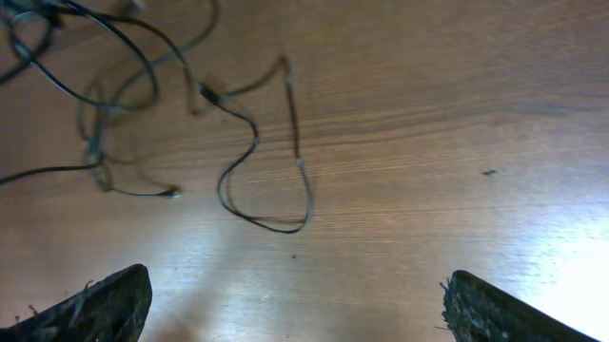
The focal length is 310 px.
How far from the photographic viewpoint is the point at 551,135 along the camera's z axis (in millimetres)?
246

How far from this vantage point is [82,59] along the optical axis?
16.20 inches

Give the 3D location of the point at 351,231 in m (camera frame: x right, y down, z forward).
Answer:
(0.053, 0.065, 0.327)

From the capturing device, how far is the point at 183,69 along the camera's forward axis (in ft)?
1.171

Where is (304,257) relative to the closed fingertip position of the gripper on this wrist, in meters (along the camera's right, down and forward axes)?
(0.003, 0.067, 0.261)

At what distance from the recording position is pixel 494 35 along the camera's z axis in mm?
245

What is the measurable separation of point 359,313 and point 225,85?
297mm

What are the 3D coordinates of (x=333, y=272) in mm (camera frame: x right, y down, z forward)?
(36, 115, 347)

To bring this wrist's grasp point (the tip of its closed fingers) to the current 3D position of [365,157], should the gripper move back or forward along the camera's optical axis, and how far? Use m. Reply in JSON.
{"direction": "forward", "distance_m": 0.209}

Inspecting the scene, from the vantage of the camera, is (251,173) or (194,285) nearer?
(251,173)

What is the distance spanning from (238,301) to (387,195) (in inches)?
9.83

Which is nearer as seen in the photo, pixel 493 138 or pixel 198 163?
pixel 493 138

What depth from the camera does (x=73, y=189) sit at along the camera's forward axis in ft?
1.577

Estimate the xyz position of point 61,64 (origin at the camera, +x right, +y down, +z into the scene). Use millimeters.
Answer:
(-337, -148, 428)

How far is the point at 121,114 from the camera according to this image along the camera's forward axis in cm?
40.8

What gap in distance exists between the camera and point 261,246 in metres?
0.375

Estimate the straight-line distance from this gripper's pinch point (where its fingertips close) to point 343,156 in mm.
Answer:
226

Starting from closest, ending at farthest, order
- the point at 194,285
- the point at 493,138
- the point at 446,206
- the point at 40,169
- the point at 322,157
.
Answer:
1. the point at 493,138
2. the point at 446,206
3. the point at 322,157
4. the point at 194,285
5. the point at 40,169

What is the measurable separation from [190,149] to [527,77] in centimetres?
34.8

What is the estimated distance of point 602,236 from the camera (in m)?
0.250

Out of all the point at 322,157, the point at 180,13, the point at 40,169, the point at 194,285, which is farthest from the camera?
the point at 40,169

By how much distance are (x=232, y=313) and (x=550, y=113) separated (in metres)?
0.417

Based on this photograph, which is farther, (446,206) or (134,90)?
(134,90)

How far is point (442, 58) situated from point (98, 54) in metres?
0.412

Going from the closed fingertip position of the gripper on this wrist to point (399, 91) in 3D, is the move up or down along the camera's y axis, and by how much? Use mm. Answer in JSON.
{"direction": "up", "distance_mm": 106}

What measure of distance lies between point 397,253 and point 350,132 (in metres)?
0.132

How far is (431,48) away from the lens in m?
0.263
